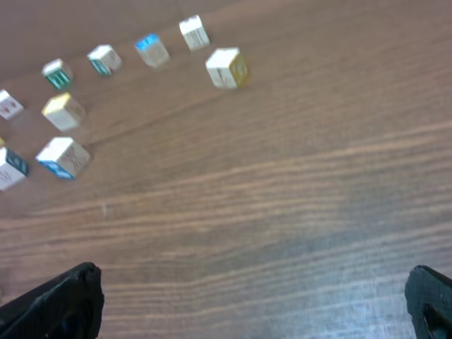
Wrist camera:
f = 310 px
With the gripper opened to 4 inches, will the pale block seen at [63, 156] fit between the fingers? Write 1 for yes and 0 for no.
1

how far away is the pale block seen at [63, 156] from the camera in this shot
12.0 inches

